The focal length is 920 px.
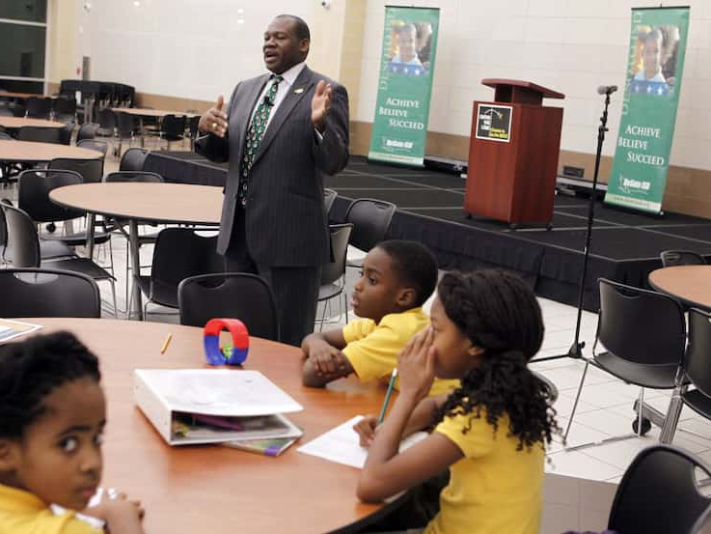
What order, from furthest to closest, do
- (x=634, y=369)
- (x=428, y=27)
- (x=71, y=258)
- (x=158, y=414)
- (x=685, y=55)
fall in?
(x=428, y=27) > (x=685, y=55) > (x=71, y=258) > (x=634, y=369) > (x=158, y=414)

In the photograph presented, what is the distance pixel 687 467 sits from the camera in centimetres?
173

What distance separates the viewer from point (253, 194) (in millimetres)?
3609

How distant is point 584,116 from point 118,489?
994 centimetres

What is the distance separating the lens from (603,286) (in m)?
3.92

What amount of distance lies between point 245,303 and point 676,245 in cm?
562

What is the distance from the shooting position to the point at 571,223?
855 centimetres

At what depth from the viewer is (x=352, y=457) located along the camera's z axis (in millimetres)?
1815

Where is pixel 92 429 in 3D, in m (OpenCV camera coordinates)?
(-0.36, 0.22, 1.26)

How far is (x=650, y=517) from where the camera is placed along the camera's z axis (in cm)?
175

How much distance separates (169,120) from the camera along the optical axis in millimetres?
13905

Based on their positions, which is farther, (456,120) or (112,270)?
(456,120)

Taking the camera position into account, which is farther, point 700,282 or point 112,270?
point 112,270

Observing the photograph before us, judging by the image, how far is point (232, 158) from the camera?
368cm

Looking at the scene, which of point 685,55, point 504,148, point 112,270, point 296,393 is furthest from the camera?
point 685,55

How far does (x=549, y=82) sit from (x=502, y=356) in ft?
32.5

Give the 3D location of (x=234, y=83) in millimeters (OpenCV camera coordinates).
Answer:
(-2053, -3121, 15687)

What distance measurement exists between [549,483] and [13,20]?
1846 centimetres

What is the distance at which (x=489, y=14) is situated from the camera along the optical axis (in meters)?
11.8

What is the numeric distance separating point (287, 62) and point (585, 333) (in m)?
3.47

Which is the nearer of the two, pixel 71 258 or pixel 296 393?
pixel 296 393

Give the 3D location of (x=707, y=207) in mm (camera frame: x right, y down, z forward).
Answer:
(3726, -633, 9811)

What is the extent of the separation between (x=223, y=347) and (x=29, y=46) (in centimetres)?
1836
